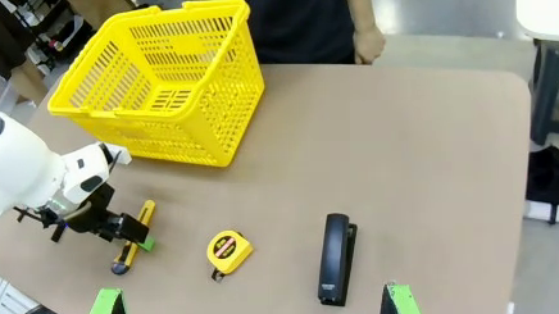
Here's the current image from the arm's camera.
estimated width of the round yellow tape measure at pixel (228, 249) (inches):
2.5
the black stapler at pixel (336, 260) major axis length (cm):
12.0
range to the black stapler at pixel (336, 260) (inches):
22.6
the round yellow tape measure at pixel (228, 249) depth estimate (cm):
67.8
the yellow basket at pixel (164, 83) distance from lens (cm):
100.2
